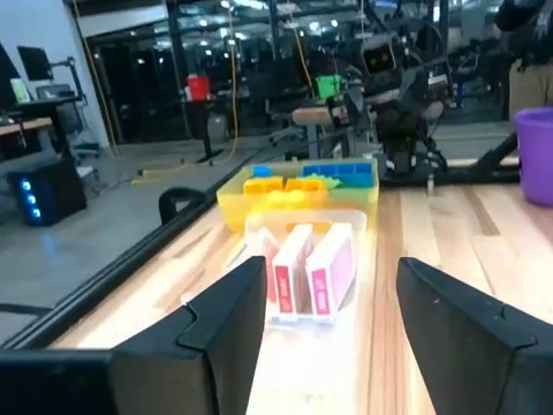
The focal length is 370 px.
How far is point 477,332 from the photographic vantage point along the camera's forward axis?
0.209 ft

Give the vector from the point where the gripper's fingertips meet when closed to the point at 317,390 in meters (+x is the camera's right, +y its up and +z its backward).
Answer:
(0.015, -0.127, -0.187)

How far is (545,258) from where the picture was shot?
424 millimetres

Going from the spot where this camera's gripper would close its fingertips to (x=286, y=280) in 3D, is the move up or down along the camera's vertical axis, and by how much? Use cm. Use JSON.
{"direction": "down", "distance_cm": 5.0}

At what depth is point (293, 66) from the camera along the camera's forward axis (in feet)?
14.994

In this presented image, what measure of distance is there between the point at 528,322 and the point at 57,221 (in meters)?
4.004

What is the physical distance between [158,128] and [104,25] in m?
1.590

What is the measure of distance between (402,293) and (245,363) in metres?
0.045

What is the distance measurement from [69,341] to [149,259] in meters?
0.174

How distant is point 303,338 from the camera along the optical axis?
1.165ft

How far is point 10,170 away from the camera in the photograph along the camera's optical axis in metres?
3.308

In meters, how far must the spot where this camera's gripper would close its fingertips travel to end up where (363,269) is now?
0.366

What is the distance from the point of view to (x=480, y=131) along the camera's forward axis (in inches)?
186.67

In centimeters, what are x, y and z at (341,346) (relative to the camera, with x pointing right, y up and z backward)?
(6.0, -12.8, -33.8)

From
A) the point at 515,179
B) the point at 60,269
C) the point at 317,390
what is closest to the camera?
the point at 317,390

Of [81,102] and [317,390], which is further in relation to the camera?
[81,102]

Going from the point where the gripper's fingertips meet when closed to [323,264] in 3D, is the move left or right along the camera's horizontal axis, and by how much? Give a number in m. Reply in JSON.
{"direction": "right", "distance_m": 0.026}

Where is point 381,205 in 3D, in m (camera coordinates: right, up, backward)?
(0.187, 0.003, -0.650)

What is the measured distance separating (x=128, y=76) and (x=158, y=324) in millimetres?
6233

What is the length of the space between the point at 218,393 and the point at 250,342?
0.82 inches

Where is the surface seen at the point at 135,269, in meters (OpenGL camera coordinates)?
(-0.196, -0.086, -0.532)

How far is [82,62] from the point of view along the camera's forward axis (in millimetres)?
5532

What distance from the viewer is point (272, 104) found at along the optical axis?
17.121ft

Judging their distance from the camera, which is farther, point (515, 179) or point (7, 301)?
point (7, 301)

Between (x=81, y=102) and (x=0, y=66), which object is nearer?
(x=0, y=66)

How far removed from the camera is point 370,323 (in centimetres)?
36.3

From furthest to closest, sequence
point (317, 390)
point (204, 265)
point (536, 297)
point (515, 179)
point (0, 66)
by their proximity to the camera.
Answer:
point (0, 66)
point (515, 179)
point (204, 265)
point (536, 297)
point (317, 390)
